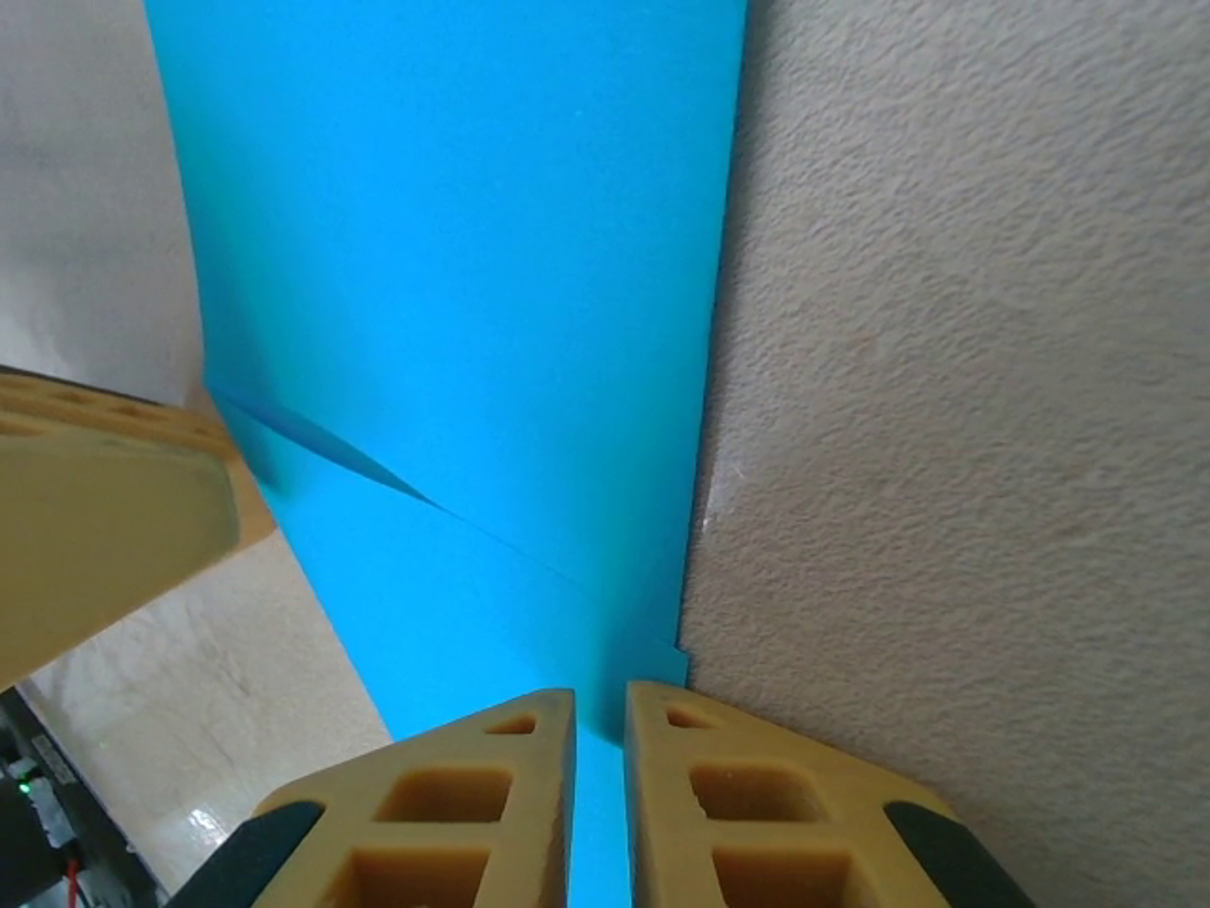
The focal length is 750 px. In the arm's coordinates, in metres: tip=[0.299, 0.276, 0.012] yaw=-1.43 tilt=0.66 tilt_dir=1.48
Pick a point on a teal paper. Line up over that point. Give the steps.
Teal paper: at (456, 203)
Where the gripper would land: (614, 710)
Offset right in the picture ≈ -0.020 m
Offset up in the picture ≈ 0.062 m
Picture right, in the arm's axes = (cos(yaw), sin(yaw)) = (cos(-1.43), sin(-1.43)) = (0.140, -0.990)
Picture up, in the arm's axes = (-sin(yaw), cos(yaw)) = (0.990, 0.140)
Move = offset right × picture right + offset up × picture up = -0.020 × (0.140, -0.990) + 0.062 × (0.990, 0.140) = (0.059, 0.028) m
Target = tip + move = (0.299, 0.276) + (0.059, 0.028) = (0.358, 0.304) m
Distance to move = √(0.059² + 0.028²) = 0.065 m
Lined up before the move (within 0.02 m)? 0.065 ≥ 0.02, so no
